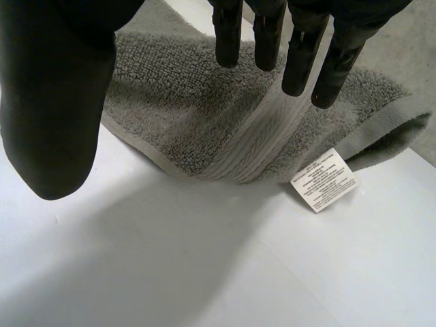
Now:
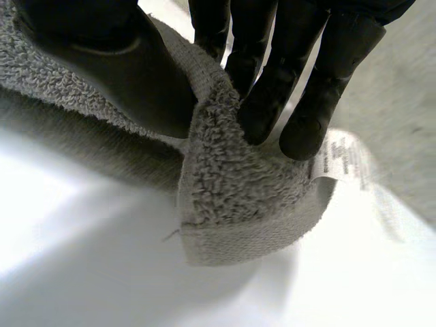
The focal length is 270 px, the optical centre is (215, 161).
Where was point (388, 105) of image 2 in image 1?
[421, 83]
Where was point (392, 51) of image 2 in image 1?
[425, 36]
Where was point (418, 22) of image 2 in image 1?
out of view
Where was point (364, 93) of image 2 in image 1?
[399, 74]
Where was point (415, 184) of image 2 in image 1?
out of view
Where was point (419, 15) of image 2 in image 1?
out of view
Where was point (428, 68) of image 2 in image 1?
out of view
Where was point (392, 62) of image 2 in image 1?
[425, 45]
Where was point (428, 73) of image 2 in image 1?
out of view
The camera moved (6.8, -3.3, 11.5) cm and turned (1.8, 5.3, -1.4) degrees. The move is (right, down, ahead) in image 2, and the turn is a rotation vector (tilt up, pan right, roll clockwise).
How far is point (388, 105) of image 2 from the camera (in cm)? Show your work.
In image 1: (421, 83)
Lens distortion: small
Without the rotation = (421, 83) rotated by (-1.8, -5.3, 1.4) degrees = (384, 101)
Parallax in x = 384 − 388 = -4 px, too small to triangulate
Estimated depth ≈ 46.5 cm
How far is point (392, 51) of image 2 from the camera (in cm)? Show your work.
In image 1: (425, 36)
Lens distortion: small
Without the rotation = (425, 36) rotated by (-1.8, -5.3, 1.4) degrees = (388, 58)
Parallax in y = 58 − 51 = 7 px, too small to triangulate
Estimated depth ≈ 44.1 cm
